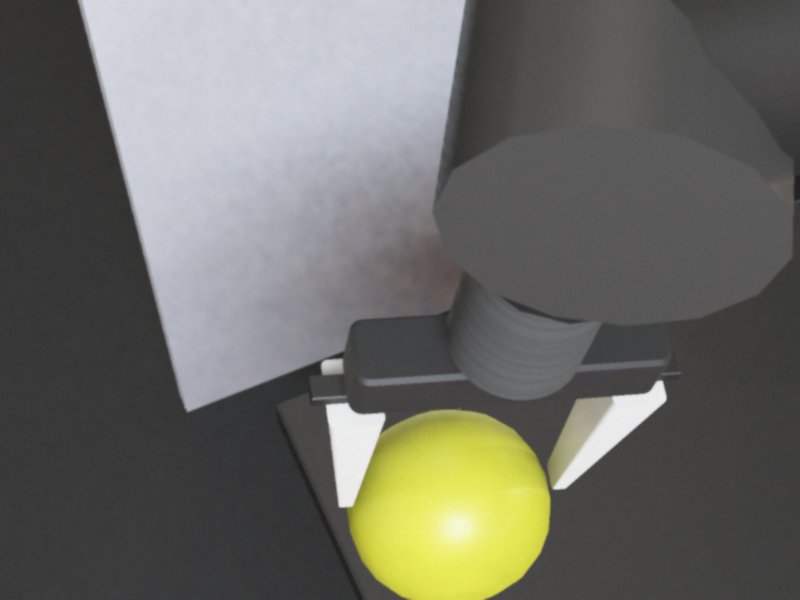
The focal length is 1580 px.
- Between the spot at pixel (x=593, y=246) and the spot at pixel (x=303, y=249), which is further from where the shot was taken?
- the spot at pixel (x=303, y=249)
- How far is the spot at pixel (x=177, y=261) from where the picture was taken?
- 138.5 cm
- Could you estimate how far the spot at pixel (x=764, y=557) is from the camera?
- 90.5 cm
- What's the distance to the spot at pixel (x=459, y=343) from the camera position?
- 51.2 cm
